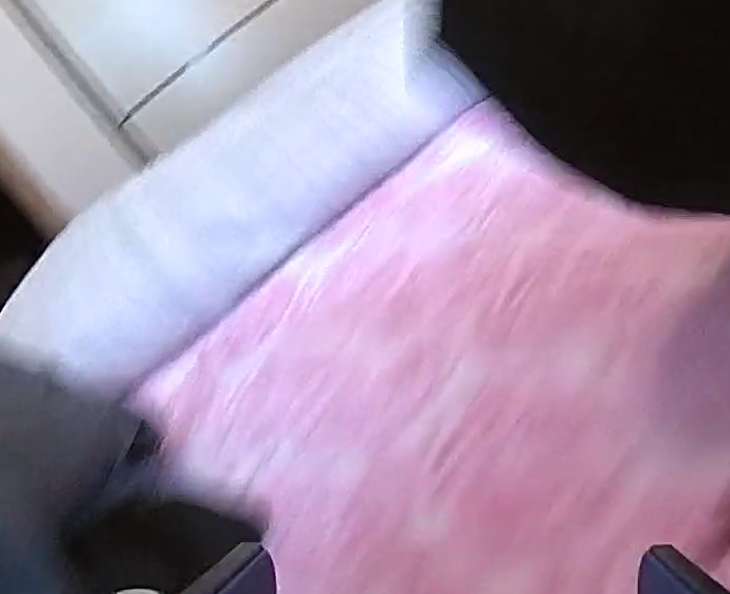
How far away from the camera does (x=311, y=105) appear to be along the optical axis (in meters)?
0.853

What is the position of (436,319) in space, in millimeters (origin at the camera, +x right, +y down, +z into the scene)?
(45, 14, 497)

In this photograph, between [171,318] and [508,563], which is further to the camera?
[171,318]

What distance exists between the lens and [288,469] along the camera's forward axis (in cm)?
46.8

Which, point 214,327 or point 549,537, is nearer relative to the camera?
point 549,537

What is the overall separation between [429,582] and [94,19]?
215.0cm

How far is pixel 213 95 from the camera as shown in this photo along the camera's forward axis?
7.307 ft

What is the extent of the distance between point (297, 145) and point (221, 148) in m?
0.096

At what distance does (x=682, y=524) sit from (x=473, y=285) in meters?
0.274

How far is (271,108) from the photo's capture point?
878mm

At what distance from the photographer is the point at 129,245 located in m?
0.827

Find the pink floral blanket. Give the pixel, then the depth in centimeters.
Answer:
(527,412), 35.2 centimeters

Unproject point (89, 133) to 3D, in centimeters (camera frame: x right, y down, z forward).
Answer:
(-78.3, -46.8, 212.2)

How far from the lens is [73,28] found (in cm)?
206.2

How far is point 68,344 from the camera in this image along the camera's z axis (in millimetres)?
779

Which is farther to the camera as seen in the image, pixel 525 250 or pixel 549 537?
pixel 525 250

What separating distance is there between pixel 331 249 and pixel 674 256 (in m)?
0.433

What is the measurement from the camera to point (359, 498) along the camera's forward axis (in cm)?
39.0
